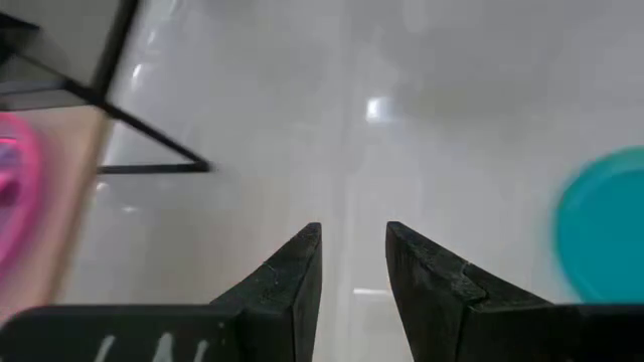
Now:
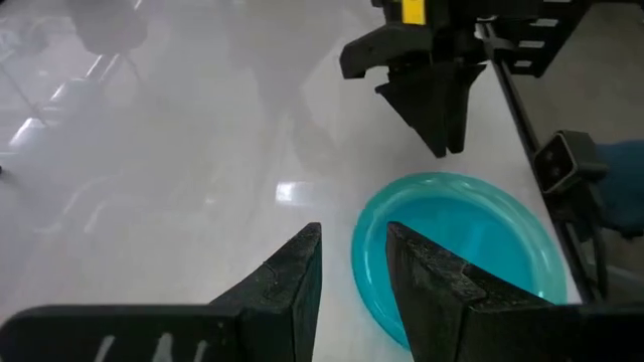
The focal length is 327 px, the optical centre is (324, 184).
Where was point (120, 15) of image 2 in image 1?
out of view
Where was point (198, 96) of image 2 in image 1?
[353, 67]
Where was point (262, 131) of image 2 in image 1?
[428, 102]
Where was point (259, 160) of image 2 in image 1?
[432, 136]
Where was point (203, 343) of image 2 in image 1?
on the gripper
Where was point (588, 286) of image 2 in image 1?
out of view
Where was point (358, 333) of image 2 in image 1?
hidden
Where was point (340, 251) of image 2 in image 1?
[534, 231]
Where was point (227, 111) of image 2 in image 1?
[387, 81]
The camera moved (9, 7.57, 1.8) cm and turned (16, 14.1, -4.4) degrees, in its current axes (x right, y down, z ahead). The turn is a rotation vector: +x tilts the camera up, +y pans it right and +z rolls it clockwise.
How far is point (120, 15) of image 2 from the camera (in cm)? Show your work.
In image 1: out of view, so can't triangulate
Depth ≈ 47.8 cm
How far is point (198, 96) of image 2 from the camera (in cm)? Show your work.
In image 1: (353, 67)
Lens distortion: small
Without the rotation = (353, 67) rotated by (-16, -14.1, 4.4) degrees = (277, 162)
Disparity in x = 277 − 198 = 79 px
Pixels from centre = 277 − 324 = -47 px
Depth = (focal length × move right − pixels from centre × move ahead) / disparity = (327 × 9 − (-47) × 1.8) / 79 = (2943 − (-84.6)) / 79 = 3027.6 / 79 = 38.3 cm
